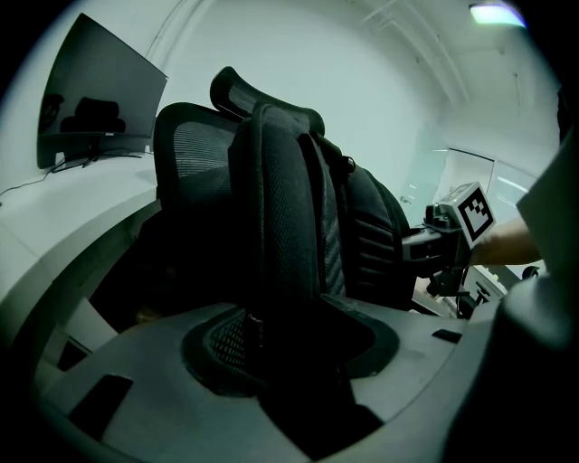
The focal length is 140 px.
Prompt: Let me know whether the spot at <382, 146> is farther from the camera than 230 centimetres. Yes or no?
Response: no

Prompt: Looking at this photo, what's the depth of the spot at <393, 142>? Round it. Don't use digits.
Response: one hundred forty-nine centimetres

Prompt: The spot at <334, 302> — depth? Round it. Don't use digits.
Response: eight centimetres

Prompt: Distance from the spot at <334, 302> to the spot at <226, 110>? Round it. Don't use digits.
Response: forty-two centimetres

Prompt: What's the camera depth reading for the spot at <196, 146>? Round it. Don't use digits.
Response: twenty-one centimetres

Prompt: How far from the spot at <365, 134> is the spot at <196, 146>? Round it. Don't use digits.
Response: one hundred ninety-two centimetres

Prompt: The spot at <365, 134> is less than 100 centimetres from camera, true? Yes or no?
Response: no

